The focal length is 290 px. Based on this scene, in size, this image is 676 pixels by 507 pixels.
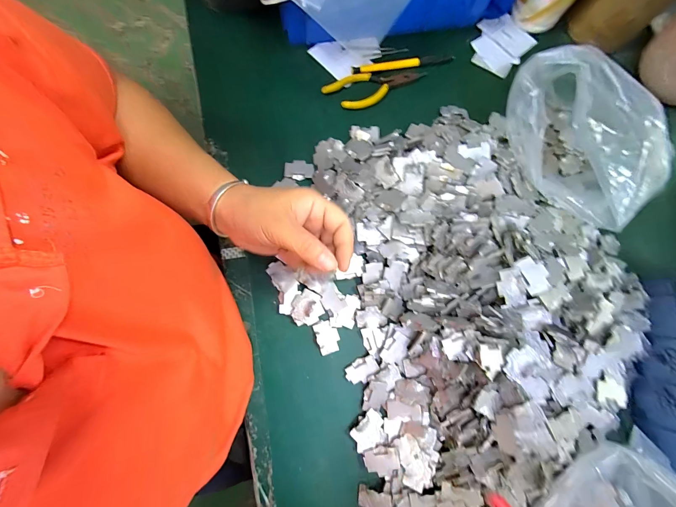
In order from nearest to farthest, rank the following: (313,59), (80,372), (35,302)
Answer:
1. (35,302)
2. (80,372)
3. (313,59)

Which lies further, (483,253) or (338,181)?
(338,181)

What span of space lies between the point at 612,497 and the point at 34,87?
57.5 centimetres

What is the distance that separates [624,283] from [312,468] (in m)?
0.406

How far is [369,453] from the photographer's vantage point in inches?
12.08

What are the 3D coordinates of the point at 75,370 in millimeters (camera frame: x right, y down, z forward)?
(-135, 60, 149)

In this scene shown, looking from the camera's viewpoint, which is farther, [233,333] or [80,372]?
[233,333]

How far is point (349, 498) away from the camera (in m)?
0.308

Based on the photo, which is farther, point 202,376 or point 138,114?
point 138,114

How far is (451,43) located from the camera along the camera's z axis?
404 millimetres

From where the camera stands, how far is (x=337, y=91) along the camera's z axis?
388 mm

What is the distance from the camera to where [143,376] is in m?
0.186

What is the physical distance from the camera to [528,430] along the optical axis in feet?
0.894

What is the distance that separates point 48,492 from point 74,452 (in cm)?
1.6

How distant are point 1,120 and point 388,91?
1.219 feet

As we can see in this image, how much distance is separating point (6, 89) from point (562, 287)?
424 mm

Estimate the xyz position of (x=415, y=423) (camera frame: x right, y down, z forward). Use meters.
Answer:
(0.081, 0.179, 0.306)

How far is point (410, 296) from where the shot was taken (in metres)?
0.332

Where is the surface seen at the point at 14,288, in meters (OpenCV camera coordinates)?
(-0.139, 0.015, 0.126)

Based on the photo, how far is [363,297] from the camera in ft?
1.101

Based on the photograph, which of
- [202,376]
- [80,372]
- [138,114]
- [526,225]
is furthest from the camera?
[526,225]

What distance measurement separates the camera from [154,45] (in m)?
1.283

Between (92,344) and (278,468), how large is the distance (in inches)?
9.63
